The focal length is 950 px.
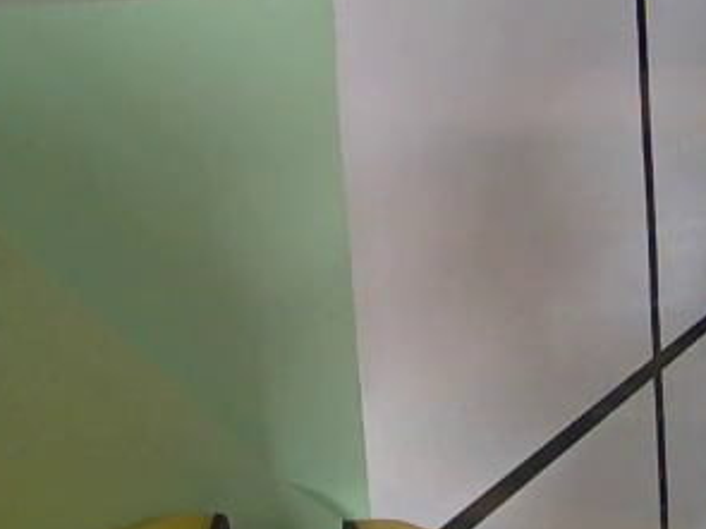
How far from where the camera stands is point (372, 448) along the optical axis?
123mm

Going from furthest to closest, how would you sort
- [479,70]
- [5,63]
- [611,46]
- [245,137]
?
1. [611,46]
2. [479,70]
3. [245,137]
4. [5,63]

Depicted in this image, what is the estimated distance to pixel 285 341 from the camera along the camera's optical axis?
0.10m

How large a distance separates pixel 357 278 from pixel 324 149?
0.02 meters

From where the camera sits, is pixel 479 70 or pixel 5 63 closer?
pixel 5 63

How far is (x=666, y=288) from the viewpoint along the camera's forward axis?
0.20 m

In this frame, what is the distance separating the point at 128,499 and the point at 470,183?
6.9 cm

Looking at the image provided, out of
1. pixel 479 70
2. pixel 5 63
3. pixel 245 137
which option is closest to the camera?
pixel 5 63

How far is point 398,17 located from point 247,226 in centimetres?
3.9

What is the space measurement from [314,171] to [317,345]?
20 mm

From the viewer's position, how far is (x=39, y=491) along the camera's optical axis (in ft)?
0.27

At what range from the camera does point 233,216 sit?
0.10 metres

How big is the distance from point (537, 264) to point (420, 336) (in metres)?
0.03

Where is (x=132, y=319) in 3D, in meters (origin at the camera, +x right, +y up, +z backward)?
(-0.021, -0.005, -0.088)

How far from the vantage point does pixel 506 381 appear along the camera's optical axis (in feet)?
0.49

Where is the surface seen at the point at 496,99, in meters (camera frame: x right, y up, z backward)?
(0.021, 0.024, -0.140)

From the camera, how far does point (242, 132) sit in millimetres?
96

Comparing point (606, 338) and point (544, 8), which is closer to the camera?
point (544, 8)

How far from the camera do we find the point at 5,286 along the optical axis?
7.7 cm

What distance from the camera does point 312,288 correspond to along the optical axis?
107 mm

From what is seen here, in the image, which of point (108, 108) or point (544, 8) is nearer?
point (108, 108)

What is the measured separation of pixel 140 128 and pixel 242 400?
3.2 centimetres

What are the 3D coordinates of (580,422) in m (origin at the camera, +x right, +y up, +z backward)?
(0.039, -0.027, -0.169)
